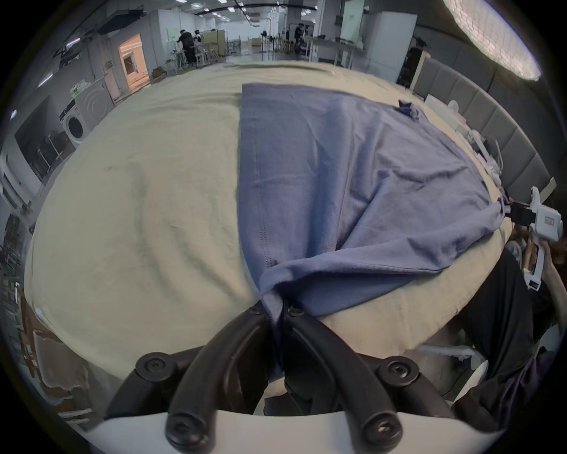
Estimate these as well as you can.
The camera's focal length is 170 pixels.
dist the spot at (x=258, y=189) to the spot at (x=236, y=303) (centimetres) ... 10
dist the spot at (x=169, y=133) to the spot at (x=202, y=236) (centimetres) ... 21
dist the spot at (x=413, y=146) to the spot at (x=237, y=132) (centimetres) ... 30
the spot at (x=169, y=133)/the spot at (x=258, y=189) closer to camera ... spot at (x=258, y=189)
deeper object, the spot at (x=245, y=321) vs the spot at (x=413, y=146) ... spot at (x=413, y=146)
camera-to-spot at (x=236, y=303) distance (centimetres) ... 12
